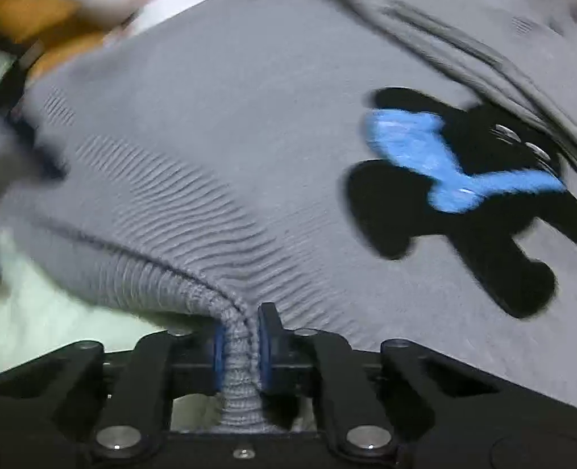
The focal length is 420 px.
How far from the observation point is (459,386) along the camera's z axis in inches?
3.13

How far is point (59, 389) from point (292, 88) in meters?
0.298

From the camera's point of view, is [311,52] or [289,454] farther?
[311,52]

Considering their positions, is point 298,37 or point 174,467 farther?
point 298,37

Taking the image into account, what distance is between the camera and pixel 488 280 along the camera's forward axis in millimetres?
231

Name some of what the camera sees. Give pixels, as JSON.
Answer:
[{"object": "sweater", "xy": [277, 143]}]

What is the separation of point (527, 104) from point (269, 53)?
229 millimetres

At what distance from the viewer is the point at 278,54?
340mm

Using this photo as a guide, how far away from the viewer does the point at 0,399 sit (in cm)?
5.8

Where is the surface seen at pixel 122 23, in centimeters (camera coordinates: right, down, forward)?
(-16.9, -22.0, 37.7)

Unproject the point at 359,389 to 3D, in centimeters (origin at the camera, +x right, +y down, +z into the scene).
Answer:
(1.4, 2.9, 7.5)

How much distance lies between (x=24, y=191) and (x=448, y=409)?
23.9 centimetres

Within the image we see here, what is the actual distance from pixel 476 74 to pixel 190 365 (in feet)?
1.125

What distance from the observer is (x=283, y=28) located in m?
0.359

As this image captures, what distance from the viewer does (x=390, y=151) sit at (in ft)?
0.973

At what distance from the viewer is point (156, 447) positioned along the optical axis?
0.056 m

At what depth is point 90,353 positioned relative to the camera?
8.2 cm

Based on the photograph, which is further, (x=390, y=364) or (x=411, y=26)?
(x=411, y=26)
